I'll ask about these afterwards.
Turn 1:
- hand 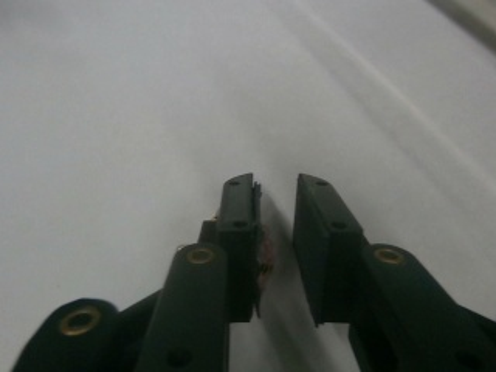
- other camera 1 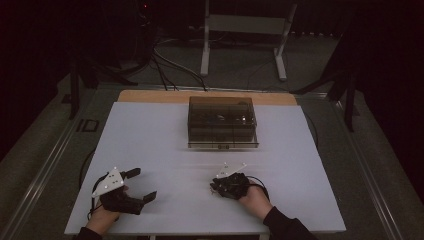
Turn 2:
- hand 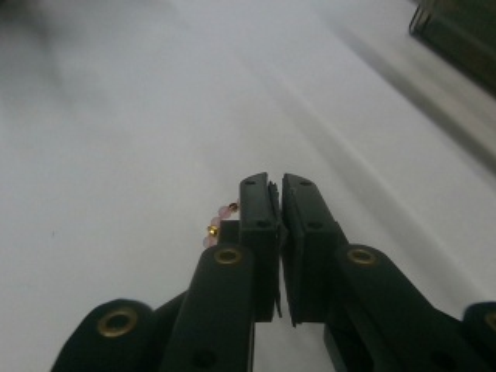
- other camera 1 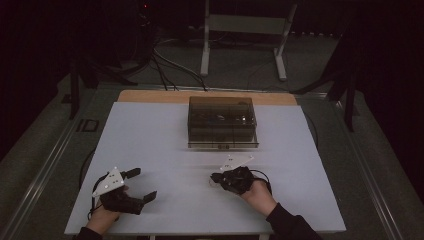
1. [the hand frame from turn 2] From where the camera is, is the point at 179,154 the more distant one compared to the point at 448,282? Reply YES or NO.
YES
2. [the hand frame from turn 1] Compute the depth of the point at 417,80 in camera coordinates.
143 mm
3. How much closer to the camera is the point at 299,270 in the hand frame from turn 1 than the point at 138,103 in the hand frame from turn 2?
102 mm
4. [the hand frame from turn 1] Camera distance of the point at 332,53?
149 mm
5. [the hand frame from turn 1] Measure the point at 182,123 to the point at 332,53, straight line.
73 mm
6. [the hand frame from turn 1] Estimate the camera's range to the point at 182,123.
132 mm
